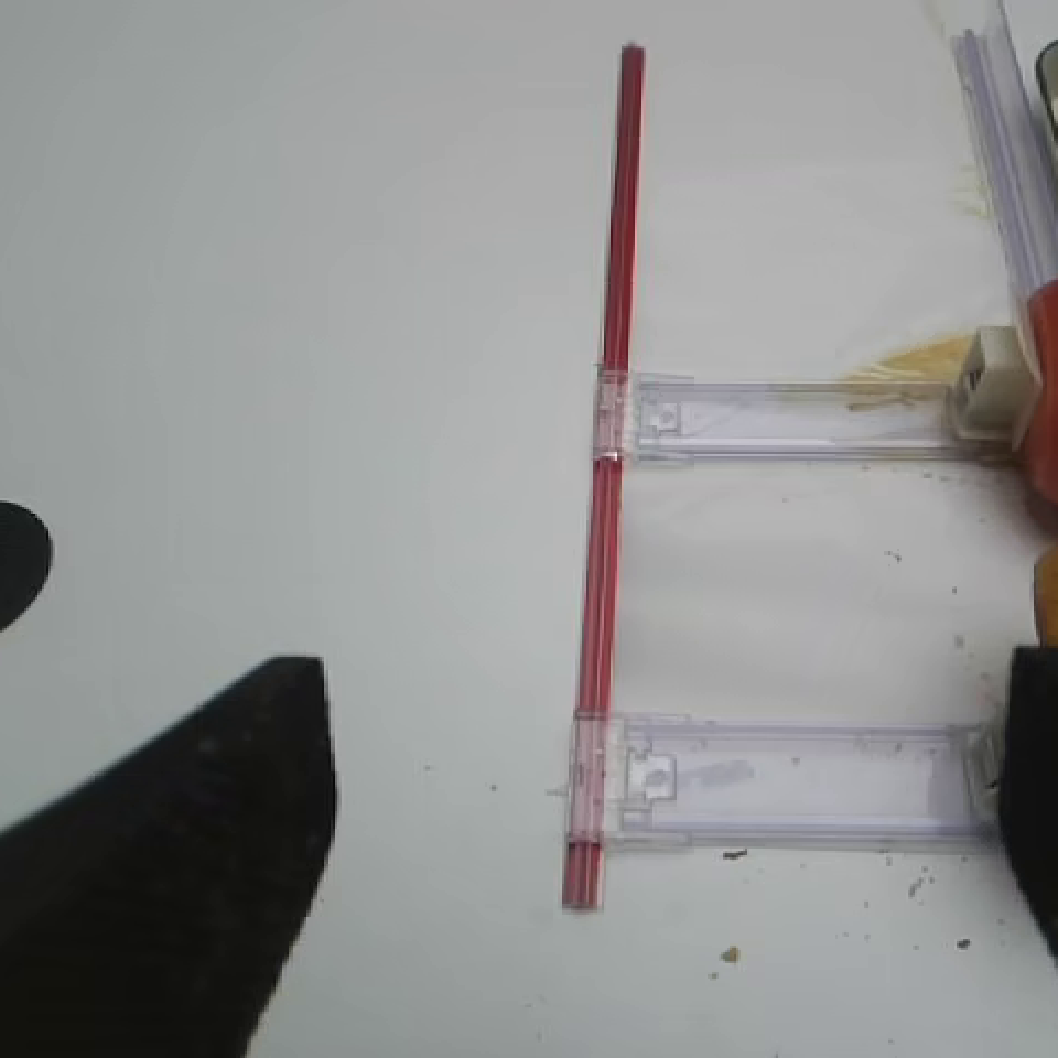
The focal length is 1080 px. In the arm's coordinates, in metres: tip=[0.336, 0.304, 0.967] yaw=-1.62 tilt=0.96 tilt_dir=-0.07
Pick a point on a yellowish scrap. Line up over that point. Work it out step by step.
Yellowish scrap: at (907, 360)
Going straight down, the gripper lands at: (642, 1010)
Offset right in the image ≈ 0.103 m
Offset up in the image ≈ 0.226 m
Image right, in the arm's axes = (cos(yaw), sin(yaw)) = (cos(-1.62), sin(-1.62)) = (-0.049, -0.999)
Image up, in the arm's axes = (-sin(yaw), cos(yaw)) = (0.999, -0.049)
Move = offset right * image right + offset up * image up = 0.103 * (-0.049, -0.999) + 0.226 * (0.999, -0.049) = (0.221, -0.114) m
New position = tip + move = (0.336, 0.304) + (0.221, -0.114) = (0.557, 0.190) m
Distance to move = sqrt(0.221^2 + (-0.114)^2) = 0.249 m
Lined up already (within 0.02 m)? 0.249 >= 0.02, so no
